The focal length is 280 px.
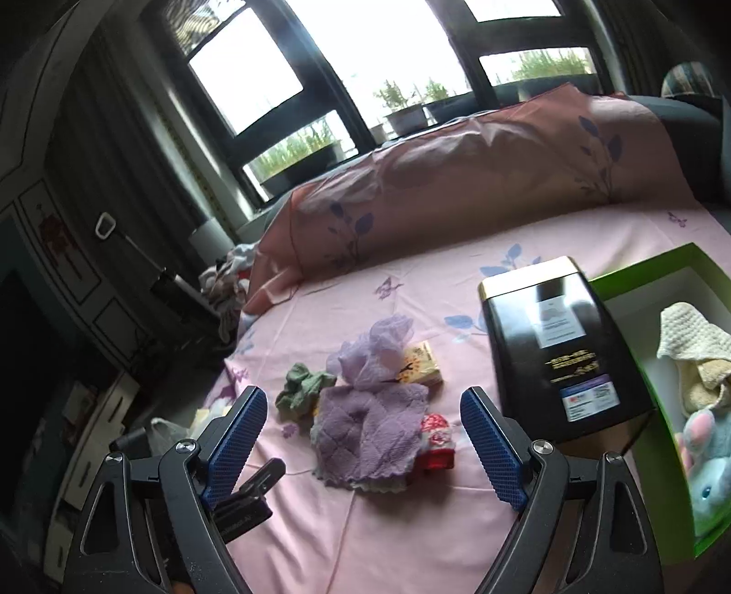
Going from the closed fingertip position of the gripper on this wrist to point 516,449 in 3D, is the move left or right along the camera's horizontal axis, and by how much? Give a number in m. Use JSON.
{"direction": "right", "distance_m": 0.045}

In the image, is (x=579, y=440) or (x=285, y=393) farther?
(x=285, y=393)

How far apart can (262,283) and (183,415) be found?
1.129 meters

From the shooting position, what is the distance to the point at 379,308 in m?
0.464

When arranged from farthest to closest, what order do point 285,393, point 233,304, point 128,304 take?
1. point 128,304
2. point 233,304
3. point 285,393

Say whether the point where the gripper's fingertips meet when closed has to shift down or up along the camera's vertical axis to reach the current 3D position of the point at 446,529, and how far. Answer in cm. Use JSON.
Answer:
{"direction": "down", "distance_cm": 14.7}

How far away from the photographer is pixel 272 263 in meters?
0.686

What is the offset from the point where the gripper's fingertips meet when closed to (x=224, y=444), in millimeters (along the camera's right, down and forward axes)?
(-44, 4, -56)

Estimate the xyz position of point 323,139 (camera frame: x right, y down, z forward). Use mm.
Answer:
(-183, -810, 1126)

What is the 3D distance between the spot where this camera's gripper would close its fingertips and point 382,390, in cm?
16.5

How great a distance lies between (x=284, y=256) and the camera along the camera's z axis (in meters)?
0.692

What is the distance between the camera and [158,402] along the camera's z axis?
152.5 cm

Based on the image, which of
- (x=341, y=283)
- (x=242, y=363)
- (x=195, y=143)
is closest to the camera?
(x=242, y=363)

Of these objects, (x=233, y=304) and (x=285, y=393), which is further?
(x=233, y=304)

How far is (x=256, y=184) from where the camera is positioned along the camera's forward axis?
1.304 m

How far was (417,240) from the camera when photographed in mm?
562

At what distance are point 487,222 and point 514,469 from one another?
520 millimetres

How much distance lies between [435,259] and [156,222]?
1563mm

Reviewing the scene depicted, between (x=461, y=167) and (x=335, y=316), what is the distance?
14.88 inches

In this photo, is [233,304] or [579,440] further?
[233,304]

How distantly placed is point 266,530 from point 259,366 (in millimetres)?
308

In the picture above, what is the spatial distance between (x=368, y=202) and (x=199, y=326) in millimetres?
1176

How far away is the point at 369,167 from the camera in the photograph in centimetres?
56.6

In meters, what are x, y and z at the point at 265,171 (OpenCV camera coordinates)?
(-0.505, -0.738, 1.271)

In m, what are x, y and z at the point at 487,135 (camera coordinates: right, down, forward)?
(0.248, -0.353, 0.440)

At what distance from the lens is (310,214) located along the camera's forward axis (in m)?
0.638

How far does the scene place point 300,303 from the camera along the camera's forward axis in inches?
23.82
